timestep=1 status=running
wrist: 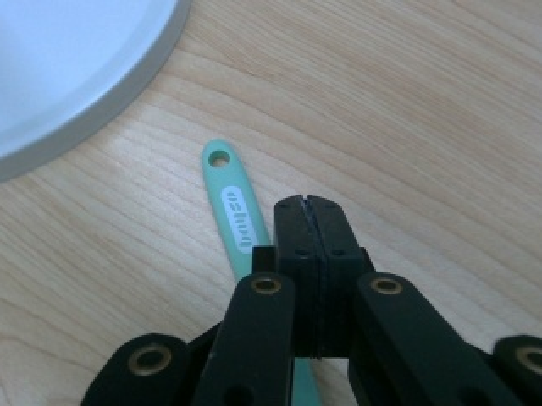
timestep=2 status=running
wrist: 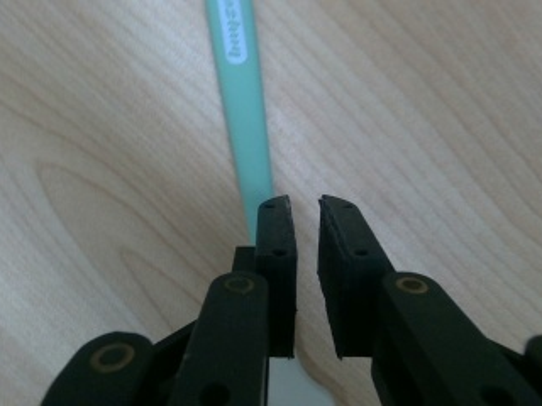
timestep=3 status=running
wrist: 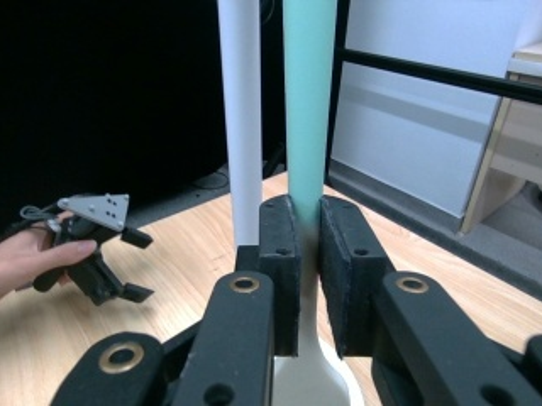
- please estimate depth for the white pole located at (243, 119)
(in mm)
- 184 mm
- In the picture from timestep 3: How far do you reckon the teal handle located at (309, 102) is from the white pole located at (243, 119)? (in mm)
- 104 mm
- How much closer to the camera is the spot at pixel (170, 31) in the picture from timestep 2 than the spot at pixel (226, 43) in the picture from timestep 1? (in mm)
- 36 mm
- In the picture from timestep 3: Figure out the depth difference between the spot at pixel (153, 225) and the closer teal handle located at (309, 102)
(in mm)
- 547 mm
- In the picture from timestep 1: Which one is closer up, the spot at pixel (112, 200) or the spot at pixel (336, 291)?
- the spot at pixel (336, 291)
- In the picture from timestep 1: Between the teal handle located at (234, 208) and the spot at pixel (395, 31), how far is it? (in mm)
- 109 mm
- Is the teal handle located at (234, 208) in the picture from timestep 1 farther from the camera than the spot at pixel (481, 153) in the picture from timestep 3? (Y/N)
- N
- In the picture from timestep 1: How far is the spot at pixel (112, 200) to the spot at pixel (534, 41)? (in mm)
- 187 mm
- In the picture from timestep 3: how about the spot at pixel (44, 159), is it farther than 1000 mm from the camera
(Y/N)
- Y
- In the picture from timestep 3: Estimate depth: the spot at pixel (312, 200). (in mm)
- 98 mm
